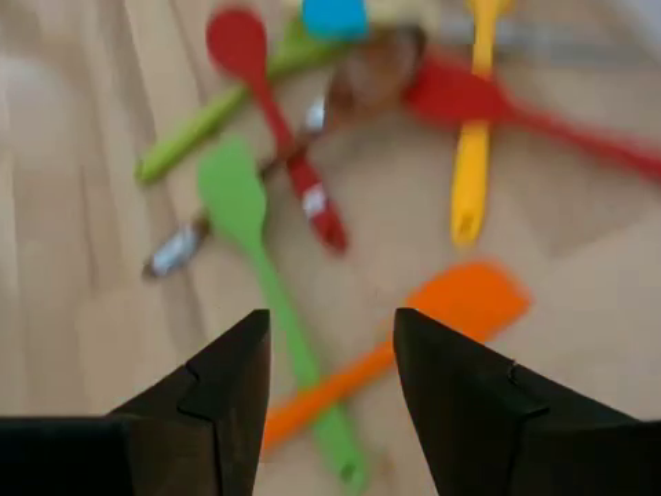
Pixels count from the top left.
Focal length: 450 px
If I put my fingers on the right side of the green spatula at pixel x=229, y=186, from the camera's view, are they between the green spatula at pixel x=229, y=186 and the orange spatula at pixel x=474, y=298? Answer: yes
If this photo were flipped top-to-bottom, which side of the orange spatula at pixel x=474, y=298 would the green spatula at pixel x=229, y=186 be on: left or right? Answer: left
